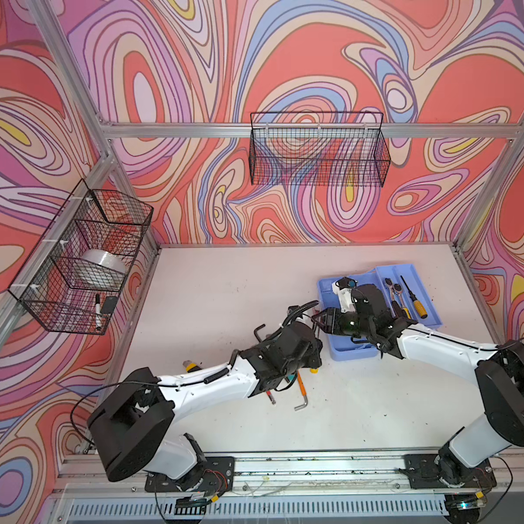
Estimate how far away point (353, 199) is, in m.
1.136
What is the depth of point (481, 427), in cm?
54.6
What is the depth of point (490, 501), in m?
0.711
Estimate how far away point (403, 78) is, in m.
0.851
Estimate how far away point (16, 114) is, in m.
0.650
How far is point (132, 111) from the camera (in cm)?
88.8
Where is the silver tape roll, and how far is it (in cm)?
(103, 256), 75.4 cm
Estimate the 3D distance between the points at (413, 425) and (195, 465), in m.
0.539
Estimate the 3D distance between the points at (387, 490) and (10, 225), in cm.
98.2
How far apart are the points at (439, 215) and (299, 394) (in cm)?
83.0
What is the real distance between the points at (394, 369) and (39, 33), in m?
1.198
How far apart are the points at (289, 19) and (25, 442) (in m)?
1.099
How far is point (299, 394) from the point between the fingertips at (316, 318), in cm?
21.1
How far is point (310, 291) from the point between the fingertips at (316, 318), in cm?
22.4
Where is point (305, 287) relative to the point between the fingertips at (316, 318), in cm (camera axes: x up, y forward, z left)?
7.8, 22.0, 2.3
